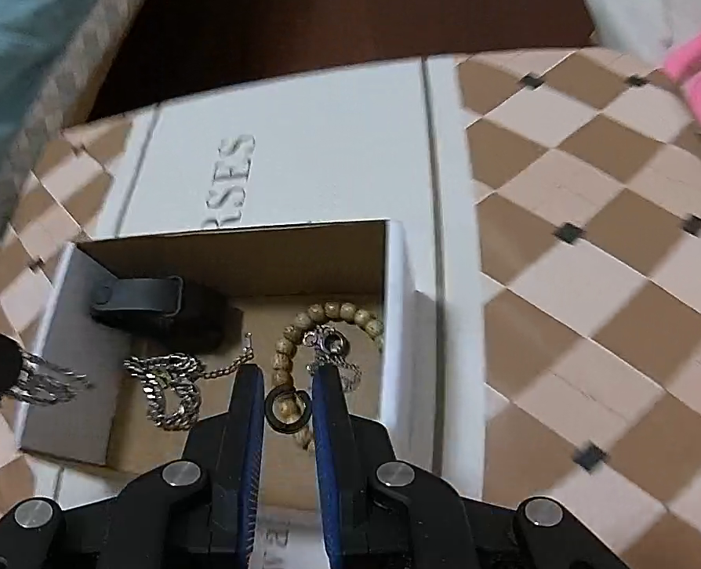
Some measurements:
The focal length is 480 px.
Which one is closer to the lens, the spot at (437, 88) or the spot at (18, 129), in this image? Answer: the spot at (437, 88)
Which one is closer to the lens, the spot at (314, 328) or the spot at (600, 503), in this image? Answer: the spot at (600, 503)
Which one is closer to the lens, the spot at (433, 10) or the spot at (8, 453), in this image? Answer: the spot at (8, 453)
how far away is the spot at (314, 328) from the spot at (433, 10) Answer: 1063 mm
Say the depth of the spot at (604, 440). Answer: 205 mm
